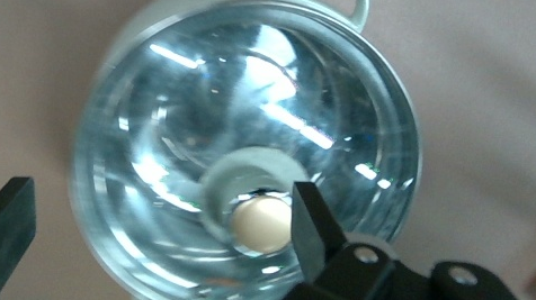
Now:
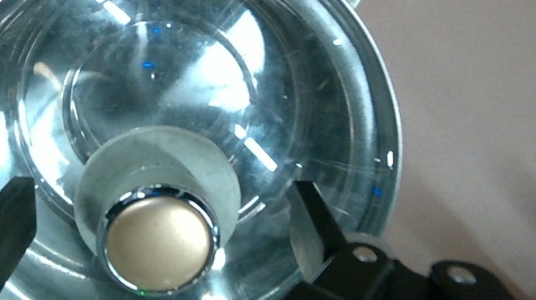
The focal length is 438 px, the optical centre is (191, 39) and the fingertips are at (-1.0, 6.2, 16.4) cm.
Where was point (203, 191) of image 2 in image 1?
[282, 185]
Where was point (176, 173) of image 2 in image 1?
[262, 177]
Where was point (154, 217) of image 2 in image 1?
[257, 209]
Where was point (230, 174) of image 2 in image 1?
[298, 168]
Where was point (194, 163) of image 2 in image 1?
[272, 167]
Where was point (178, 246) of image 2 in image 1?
[275, 224]
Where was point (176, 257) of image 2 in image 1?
[276, 231]
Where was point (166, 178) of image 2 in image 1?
[257, 182]
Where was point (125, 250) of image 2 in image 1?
[245, 233]
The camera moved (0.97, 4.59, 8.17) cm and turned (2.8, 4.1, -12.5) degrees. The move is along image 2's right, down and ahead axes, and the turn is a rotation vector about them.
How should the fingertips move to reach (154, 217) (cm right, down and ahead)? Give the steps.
Same point in image 1: (257, 209)
Lens distortion: small
Without the rotation = (257, 209) rotated by (-2.8, -4.1, 12.5) degrees = (185, 240)
Disparity in x = 185 − 154 = 31 px
Pixels from centre = 185 − 191 = -6 px
Depth = (focal length × move right − pixels from centre × move ahead) / disparity = (438 × 0.97 − (-6) × 8.17) / 31 = (424.86 − (-49.02)) / 31 = 473.88 / 31 = 15.3 cm
Right of the camera = (x − centre x) × depth / focal length = (154 − 191) × 15.3 / 438 = -1.3 cm
Down from the camera = (y − centre y) × depth / focal length = (217 − 39) × 15.3 / 438 = 6.2 cm
Offset = (right, down, depth) − fingertips = (-1.3, 6.2, 15.3) − (-1.0, 6.2, 16.4) = (-0.3, 0.0, -1.1) cm
Between the fingers? yes
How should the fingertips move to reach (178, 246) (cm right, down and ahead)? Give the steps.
Same point in image 1: (275, 224)
Lens distortion: small
Without the rotation = (275, 224) rotated by (-2.8, -4.1, 12.5) degrees = (200, 259)
Disparity in x = 200 − 178 = 22 px
Pixels from centre = 200 − 191 = 9 px
Depth = (focal length × move right − pixels from centre × move ahead) / disparity = (438 × 0.97 − 9 × 8.17) / 22 = (424.86 − 73.53) / 22 = 351.33 / 22 = 16.0 cm
Right of the camera = (x − centre x) × depth / focal length = (178 − 191) × 16.0 / 438 = -0.5 cm
Down from the camera = (y − centre y) × depth / focal length = (246 − 39) × 16.0 / 438 = 7.6 cm
Offset = (right, down, depth) − fingertips = (-0.5, 7.6, 16.0) − (-1.0, 6.2, 16.4) = (0.5, 1.4, -0.4) cm
Between the fingers? maybe
